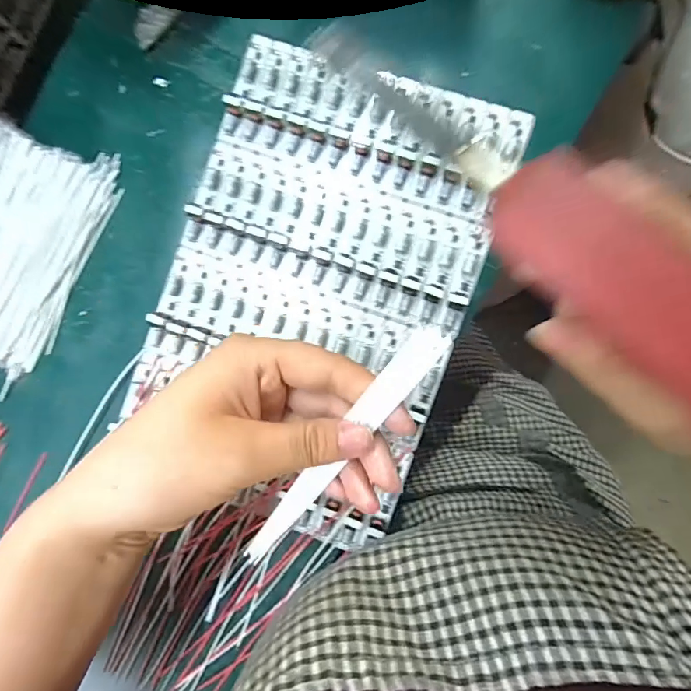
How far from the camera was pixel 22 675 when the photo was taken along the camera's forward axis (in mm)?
185

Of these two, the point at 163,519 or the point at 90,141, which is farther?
the point at 90,141

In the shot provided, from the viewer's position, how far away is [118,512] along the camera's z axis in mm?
154

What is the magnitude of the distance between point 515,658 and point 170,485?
136 millimetres

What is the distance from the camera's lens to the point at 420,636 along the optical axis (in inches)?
6.88

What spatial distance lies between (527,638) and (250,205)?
0.902ft

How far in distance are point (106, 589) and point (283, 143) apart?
0.875 feet

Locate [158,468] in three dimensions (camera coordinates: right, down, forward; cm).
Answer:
(-6.6, 4.4, 15.8)

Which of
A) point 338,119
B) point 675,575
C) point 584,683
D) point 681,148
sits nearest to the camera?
point 584,683

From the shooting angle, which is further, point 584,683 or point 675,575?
point 675,575

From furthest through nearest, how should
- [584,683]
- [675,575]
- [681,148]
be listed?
[681,148]
[675,575]
[584,683]

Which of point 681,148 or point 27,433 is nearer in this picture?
point 27,433

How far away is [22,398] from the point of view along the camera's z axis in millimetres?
311

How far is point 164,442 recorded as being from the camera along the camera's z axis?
0.528ft

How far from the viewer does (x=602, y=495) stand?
36.5 cm

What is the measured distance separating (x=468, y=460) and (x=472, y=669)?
217 mm

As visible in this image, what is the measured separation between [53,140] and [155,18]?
0.109 m

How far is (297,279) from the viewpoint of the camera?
0.969 ft

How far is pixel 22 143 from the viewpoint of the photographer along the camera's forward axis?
0.979 feet

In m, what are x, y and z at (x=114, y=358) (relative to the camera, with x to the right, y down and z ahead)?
(-0.159, 0.009, 0.307)

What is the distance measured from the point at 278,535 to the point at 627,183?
0.268 metres

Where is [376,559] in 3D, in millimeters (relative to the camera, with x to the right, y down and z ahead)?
(14, 98, 202)

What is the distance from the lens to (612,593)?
170 mm
